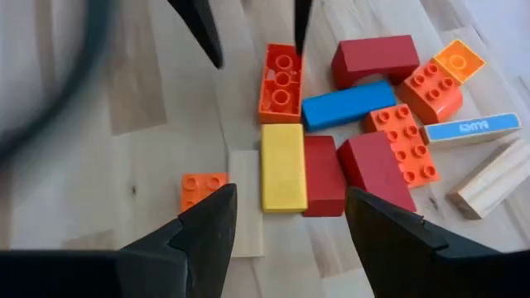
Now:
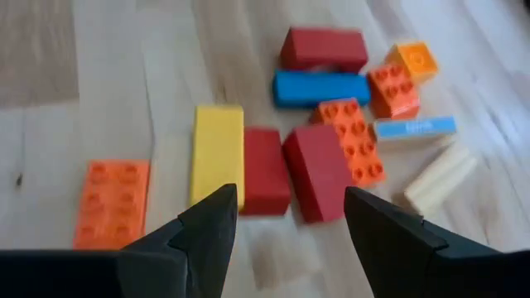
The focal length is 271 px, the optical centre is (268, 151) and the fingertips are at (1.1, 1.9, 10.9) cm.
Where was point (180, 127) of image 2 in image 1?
[249, 144]
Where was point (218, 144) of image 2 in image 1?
[282, 157]
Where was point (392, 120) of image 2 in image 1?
[440, 123]
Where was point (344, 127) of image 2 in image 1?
[396, 133]
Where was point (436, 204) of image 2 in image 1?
[493, 204]
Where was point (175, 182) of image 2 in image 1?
[248, 188]
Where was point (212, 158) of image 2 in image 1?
[278, 169]
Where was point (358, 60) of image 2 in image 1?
[408, 64]
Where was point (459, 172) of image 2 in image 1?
[520, 171]
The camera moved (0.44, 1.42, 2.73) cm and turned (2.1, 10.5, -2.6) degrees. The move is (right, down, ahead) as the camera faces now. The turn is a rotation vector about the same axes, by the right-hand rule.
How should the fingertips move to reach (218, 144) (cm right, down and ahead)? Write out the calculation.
In image 1: (282, 157)
Lens distortion: small
Without the rotation = (282, 157) rotated by (-2.1, -10.5, 2.6) degrees = (232, 167)
Parallax in y = 167 - 144 = 23 px
Pixels from centre = 167 - 151 = 16 px
Depth = (focal length × move down - pixels from centre × move ahead) / parallax = (271 × 1.42 - 16 × 2.73) / 23 = (384.82 - 43.68) / 23 = 341.14 / 23 = 14.8 cm
Right of the camera = (x - centre x) × depth / focal length = (218 - 268) × 14.8 / 271 = -2.7 cm
Down from the camera = (y - centre y) × depth / focal length = (144 - 151) × 14.8 / 271 = -0.4 cm
From the fingertips = (right, down, depth) - fingertips = (-2.7, -0.4, 14.8) - (1.1, 1.9, 10.9) = (-3.8, -2.3, 3.9) cm
Between the fingers? no
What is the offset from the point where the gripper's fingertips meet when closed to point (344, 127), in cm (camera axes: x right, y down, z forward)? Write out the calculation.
In image 1: (396, 133)
Lens distortion: small
Without the rotation = (396, 133) rotated by (-2.1, -10.5, 2.6) degrees = (340, 148)
Parallax in y = 148 - 127 = 21 px
Pixels from centre = 148 - 151 = -3 px
Depth = (focal length × move down - pixels from centre × move ahead) / parallax = (271 × 1.42 - (-3) × 2.73) / 21 = (384.82 - (-8.19)) / 21 = 393.01 / 21 = 18.7 cm
Right of the camera = (x - centre x) × depth / focal length = (344 - 268) × 18.7 / 271 = 5.2 cm
Down from the camera = (y - centre y) × depth / focal length = (127 - 151) × 18.7 / 271 = -1.7 cm
From the fingertips = (right, down, depth) - fingertips = (5.2, -1.7, 18.7) - (1.1, 1.9, 10.9) = (4.1, -3.6, 7.8) cm
Between the fingers? no
